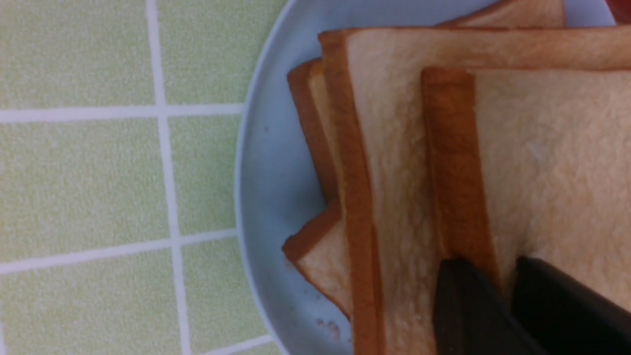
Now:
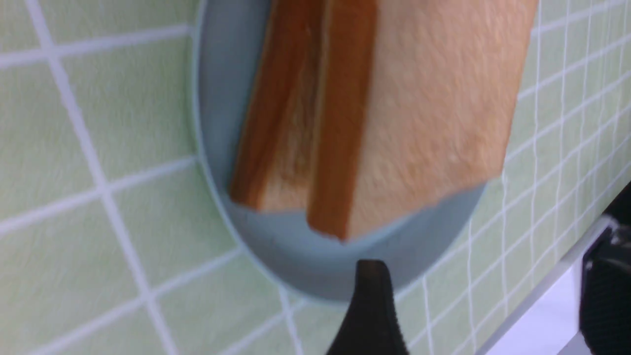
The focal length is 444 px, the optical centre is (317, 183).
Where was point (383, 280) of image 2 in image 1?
on the gripper
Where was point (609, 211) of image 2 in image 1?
out of view
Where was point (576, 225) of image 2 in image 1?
out of view
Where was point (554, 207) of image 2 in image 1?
out of view
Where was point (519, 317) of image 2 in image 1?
out of view
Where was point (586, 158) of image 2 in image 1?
out of view
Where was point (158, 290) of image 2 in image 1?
out of view
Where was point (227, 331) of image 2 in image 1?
out of view
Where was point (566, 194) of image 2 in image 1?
out of view
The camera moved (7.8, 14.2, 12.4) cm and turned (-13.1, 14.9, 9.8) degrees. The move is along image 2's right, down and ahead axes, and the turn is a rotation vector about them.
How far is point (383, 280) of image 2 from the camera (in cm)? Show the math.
Match in image 1: it moves with the camera, so can't triangulate
Estimated depth ~ 10.0 cm
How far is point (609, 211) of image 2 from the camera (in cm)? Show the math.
Match in image 1: out of view, so can't triangulate
Estimated depth ~ 49.2 cm
